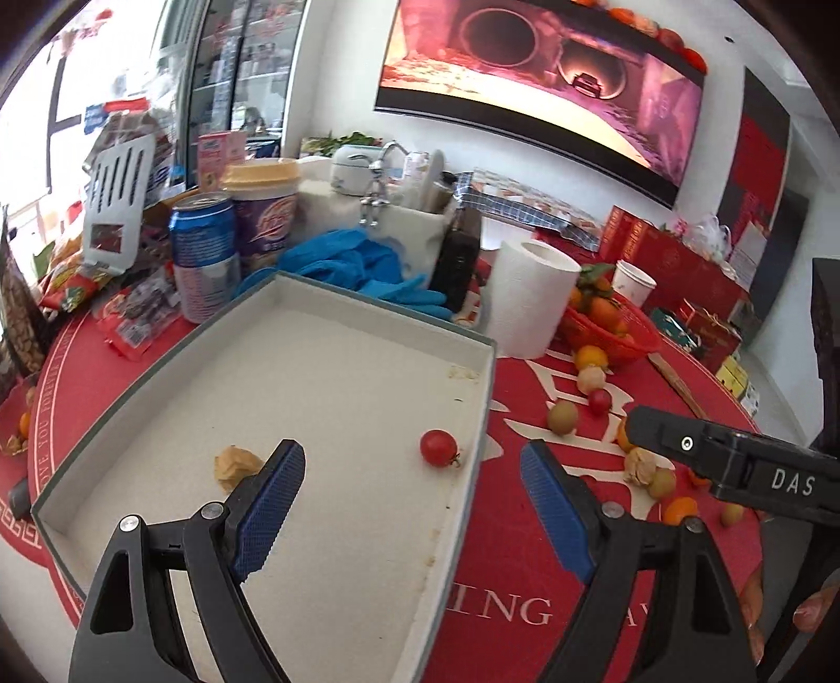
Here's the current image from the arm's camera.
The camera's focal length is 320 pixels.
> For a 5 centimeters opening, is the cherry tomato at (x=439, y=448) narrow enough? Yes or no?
yes
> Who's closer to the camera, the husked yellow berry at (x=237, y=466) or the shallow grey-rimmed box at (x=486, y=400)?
the husked yellow berry
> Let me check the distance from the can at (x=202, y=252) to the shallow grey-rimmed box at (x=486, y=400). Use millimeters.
about 241 millimeters
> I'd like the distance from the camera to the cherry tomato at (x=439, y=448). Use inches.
about 7.3 inches
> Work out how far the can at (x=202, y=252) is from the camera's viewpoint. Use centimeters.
about 20.8 centimeters
